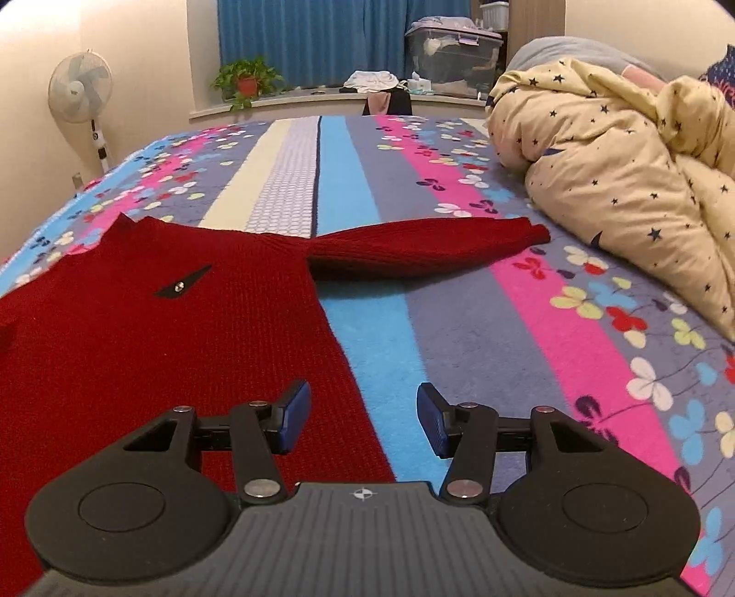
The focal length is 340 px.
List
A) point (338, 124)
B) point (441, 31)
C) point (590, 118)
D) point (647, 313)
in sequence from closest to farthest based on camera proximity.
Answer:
1. point (647, 313)
2. point (590, 118)
3. point (338, 124)
4. point (441, 31)

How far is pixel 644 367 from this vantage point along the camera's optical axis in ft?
0.956

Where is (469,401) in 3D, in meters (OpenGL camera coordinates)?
(0.088, -0.079, -0.272)

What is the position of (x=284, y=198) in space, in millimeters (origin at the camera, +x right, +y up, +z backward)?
(-148, 203, -610)

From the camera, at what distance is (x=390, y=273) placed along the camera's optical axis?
383 mm

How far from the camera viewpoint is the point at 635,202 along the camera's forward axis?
40.3 cm

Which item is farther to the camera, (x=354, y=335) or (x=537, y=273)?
(x=537, y=273)

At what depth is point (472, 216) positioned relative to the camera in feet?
1.889

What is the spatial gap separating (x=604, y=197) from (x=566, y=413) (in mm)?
396

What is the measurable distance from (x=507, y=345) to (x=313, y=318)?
0.632ft

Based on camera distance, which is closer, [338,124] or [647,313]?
[647,313]

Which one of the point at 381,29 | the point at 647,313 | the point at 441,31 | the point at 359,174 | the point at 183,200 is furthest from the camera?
the point at 381,29

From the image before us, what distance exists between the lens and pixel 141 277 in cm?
36.8

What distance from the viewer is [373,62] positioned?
2048 mm

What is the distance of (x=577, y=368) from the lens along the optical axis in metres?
0.296

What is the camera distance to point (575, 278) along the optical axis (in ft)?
1.408

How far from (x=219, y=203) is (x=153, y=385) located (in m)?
0.450

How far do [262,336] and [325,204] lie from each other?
1.168 feet

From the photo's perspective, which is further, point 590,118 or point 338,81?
point 338,81

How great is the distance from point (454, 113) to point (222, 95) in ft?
4.809

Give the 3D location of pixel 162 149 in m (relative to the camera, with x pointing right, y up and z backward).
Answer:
(-0.792, 0.617, -1.080)

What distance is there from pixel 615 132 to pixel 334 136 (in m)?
0.853

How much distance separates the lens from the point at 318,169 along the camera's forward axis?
75.5 cm
